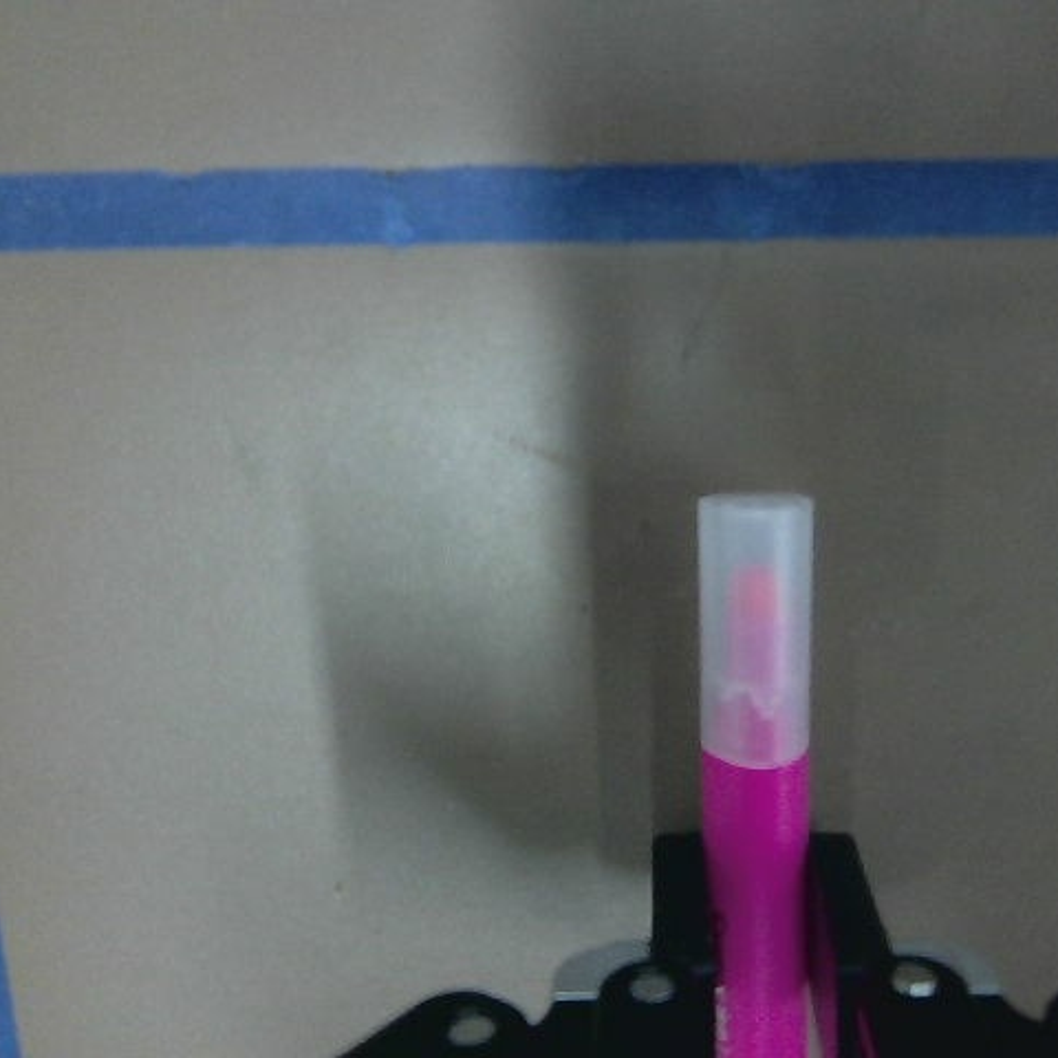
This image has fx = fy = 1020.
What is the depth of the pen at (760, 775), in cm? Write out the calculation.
Real span ≈ 1.4 cm
Edges: (704, 775), (807, 775)
Span in the image = 807 − 704 = 103 px
Distance = focal length × real span / span in the image = 1020 × 1.4 / 103 = 13.9 cm
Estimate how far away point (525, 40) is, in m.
0.134
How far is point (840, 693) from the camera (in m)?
0.153
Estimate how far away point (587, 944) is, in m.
0.160
